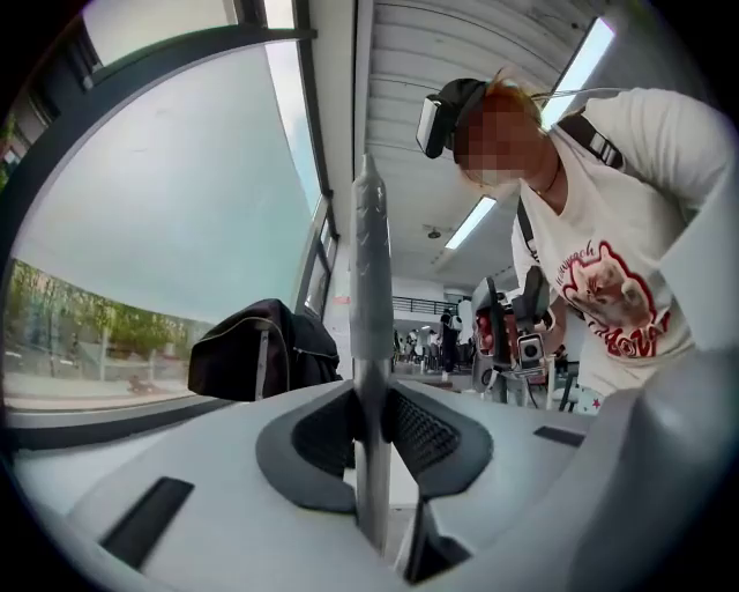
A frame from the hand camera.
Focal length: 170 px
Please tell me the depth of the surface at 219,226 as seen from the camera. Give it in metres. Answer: About 0.605 m from the camera.
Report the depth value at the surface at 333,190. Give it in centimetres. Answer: Estimated at 199.0 cm.
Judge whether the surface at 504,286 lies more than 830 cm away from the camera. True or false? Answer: false
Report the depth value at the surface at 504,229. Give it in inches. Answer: The camera is 101.3 in from the surface at 504,229.
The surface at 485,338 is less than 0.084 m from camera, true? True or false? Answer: false
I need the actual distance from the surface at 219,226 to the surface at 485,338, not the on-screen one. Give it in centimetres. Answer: 98.0 cm or so.
